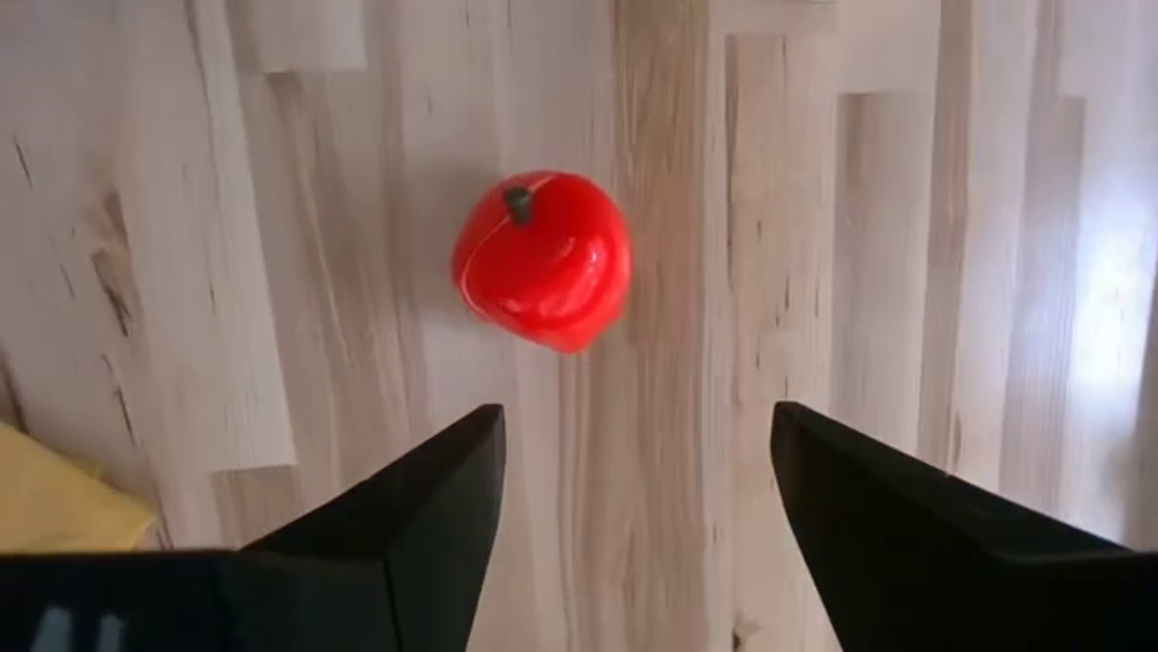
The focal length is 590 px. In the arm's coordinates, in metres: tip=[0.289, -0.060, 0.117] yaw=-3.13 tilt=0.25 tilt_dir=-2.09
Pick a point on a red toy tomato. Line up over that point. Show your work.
Red toy tomato: at (540, 263)
Going straight down, the gripper lands at: (585, 343)
Error right in the picture ≈ -0.017 m
Error up in the picture ≈ 0.027 m
Picture right, in the arm's axes = (cos(yaw), sin(yaw)) = (cos(-3.13), sin(-3.13)) = (-1.000, -0.012)
Picture up, in the arm's axes = (-sin(yaw), cos(yaw)) = (0.012, -1.000)
Move = error right × picture right + error up × picture up = -0.017 × (-1.000, -0.012) + 0.027 × (0.012, -1.000) = (0.017, -0.027) m
Goal = tip + move = (0.289, -0.060) + (0.017, -0.027) = (0.306, -0.087) m
Length of the move = √(0.017² + (-0.027)²) = 0.032 m
Lined up to begin with (within 0.02 m)? 0.032 ≥ 0.02, so no
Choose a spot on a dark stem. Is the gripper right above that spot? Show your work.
Dark stem: at (516, 196)
Going straight down, the gripper lands at: (585, 343)
Error right in the picture ≈ -0.023 m
Error up in the picture ≈ 0.047 m
Picture right, in the arm's axes = (cos(yaw), sin(yaw)) = (cos(-3.13), sin(-3.13)) = (-1.000, -0.012)
Picture up, in the arm's axes = (-sin(yaw), cos(yaw)) = (0.012, -1.000)
Move = error right × picture right + error up × picture up = -0.023 × (-1.000, -0.012) + 0.047 × (0.012, -1.000) = (0.024, -0.047) m
Goal = tip + move = (0.289, -0.060) + (0.024, -0.047) = (0.313, -0.107) m
Length of the move = √(0.024² + (-0.047)²) = 0.053 m
Lined up (within 0.02 m)? 0.053 ≥ 0.02, so no
